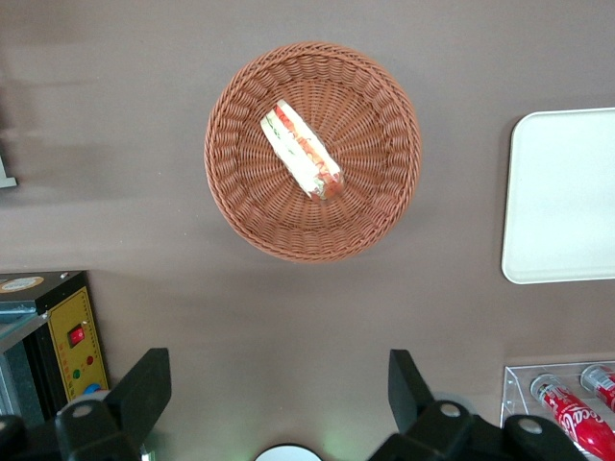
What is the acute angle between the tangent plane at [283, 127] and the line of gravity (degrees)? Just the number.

46

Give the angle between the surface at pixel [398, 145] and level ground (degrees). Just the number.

61

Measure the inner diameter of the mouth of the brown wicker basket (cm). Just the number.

27

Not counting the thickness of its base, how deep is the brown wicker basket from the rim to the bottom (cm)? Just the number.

5

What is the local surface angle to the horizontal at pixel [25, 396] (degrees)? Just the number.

17

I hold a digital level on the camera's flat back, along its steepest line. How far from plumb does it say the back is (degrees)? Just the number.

76

